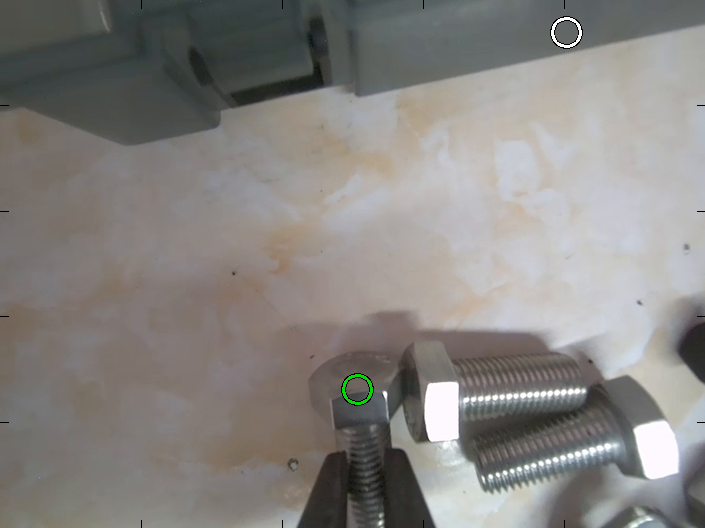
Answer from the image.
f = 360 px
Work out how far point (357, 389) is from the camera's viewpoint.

8.9 cm

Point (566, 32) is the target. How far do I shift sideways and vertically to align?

5.4 cm to the right; 9.8 cm up

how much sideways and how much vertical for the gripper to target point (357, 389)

0.0 cm to the left; 2.3 cm up

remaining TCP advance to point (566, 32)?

4.6 cm

